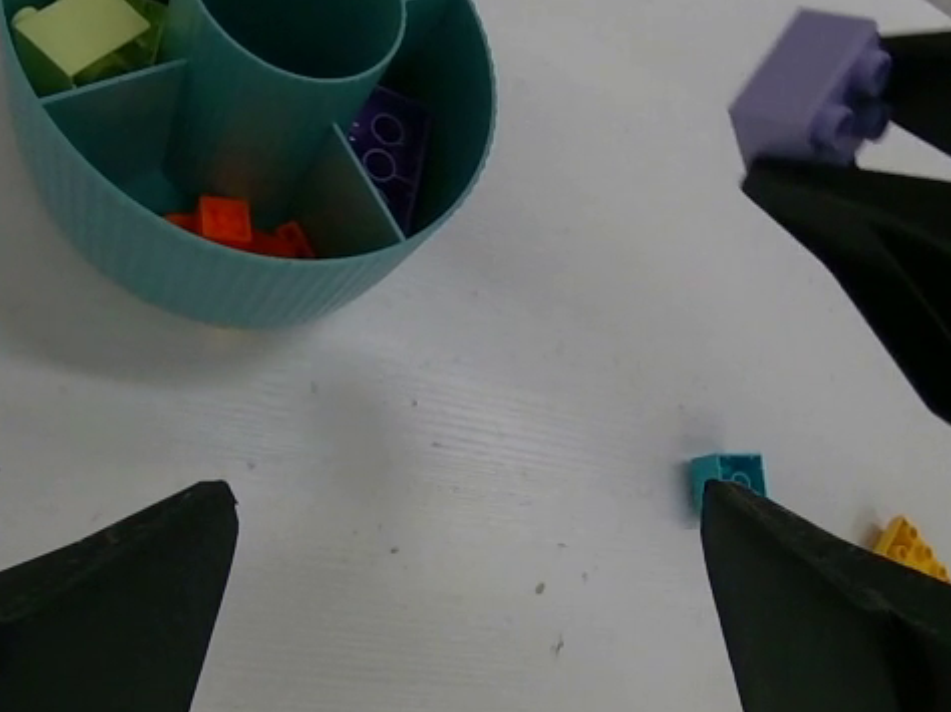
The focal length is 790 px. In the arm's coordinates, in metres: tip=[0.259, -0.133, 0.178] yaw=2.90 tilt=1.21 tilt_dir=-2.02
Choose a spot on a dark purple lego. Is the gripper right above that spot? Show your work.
Dark purple lego: pixel (811, 105)
Going straight down, the gripper lands at: (262, 564)
Offset right in the image ≈ 0.065 m
Offset up in the image ≈ 0.085 m
Image right, in the arm's axes = (cos(yaw), sin(yaw)) = (cos(2.90), sin(2.90)) = (-0.971, 0.239)
Image up, in the arm's axes = (-sin(yaw), cos(yaw)) = (-0.239, -0.971)
Move = offset right × image right + offset up × image up = 0.065 × (-0.971, 0.239) + 0.085 × (-0.239, -0.971) = (-0.083, -0.067) m
New position = tip + move = (0.259, -0.133) + (-0.083, -0.067) = (0.176, -0.200) m
Length of the move = √((-0.083)² + (-0.067)²) = 0.107 m
Lined up (within 0.02 m)? 0.107 ≥ 0.02, so no
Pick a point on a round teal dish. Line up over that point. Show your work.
Round teal dish: pixel (283, 25)
Going straight down, the gripper lands at: (262, 564)
Offset right in the image ≈ -0.021 m, ignoring height (the point only appears right of the landing spot because of the viewpoint)
Offset up in the image ≈ 0.175 m
Image right, in the arm's axes = (cos(yaw), sin(yaw)) = (cos(2.90), sin(2.90)) = (-0.971, 0.239)
Image up, in the arm's axes = (-sin(yaw), cos(yaw)) = (-0.239, -0.971)
Move = offset right × image right + offset up × image up = -0.021 × (-0.971, 0.239) + 0.175 × (-0.239, -0.971) = (-0.021, -0.175) m
New position = tip + move = (0.259, -0.133) + (-0.021, -0.175) = (0.238, -0.308) m
Length of the move = √((-0.021)² + (-0.175)²) = 0.176 m
Already lined up (within 0.02 m)? 0.176 ≥ 0.02, so no
